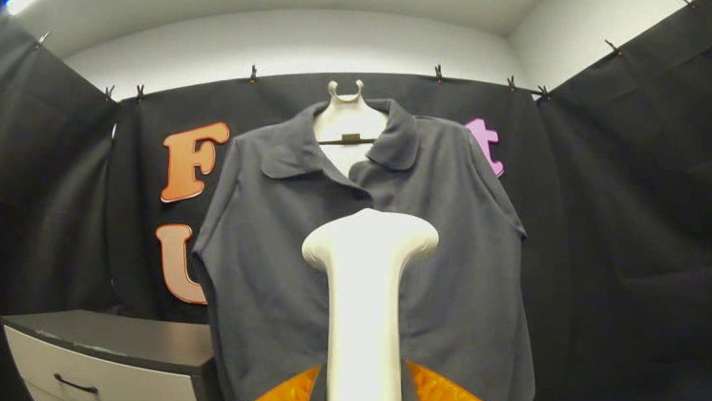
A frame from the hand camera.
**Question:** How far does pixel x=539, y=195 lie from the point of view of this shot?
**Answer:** 1132 mm.

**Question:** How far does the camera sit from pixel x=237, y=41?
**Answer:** 1700 mm.

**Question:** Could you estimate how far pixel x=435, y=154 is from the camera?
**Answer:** 467 mm.

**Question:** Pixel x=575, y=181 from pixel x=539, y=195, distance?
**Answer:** 191 mm.

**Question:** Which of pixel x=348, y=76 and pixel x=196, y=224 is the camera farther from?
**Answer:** Pixel x=348, y=76.

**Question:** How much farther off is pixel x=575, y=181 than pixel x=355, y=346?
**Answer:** 982 mm.

